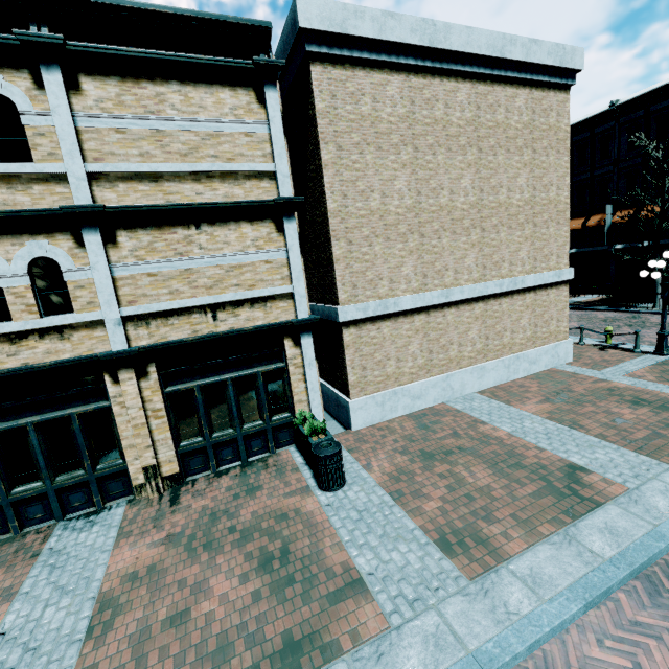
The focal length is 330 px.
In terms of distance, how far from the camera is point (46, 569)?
582cm

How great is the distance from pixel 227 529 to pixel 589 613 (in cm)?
560

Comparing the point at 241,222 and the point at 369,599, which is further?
the point at 241,222

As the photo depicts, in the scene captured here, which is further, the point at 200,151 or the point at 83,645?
the point at 200,151

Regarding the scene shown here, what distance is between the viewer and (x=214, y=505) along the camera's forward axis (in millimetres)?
6992

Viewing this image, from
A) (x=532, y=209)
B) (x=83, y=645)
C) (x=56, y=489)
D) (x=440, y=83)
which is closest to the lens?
(x=83, y=645)

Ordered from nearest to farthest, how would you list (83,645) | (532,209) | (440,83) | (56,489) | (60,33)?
(83,645)
(60,33)
(56,489)
(440,83)
(532,209)

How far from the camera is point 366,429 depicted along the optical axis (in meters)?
9.45

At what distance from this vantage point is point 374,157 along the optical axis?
8758 mm

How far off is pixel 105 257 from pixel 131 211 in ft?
3.47

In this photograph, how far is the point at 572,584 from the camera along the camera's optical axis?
4426 millimetres

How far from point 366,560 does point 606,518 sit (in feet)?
12.9

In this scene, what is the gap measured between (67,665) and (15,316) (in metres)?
5.67

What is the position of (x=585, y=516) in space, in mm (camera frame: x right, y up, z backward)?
(4131, -2997, -5496)

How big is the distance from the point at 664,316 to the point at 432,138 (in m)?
10.5

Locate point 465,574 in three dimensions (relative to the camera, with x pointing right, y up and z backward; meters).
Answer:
(1.88, -3.44, -4.79)

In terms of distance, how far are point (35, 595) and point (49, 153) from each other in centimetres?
761

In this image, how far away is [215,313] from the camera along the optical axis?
25.3ft

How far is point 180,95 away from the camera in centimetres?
691

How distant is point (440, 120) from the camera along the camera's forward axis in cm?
938

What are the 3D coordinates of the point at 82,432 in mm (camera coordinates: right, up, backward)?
(-5380, -2083, -7129)

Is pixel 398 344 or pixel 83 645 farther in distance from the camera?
pixel 398 344

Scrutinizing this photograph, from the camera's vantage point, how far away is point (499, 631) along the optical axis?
3998mm
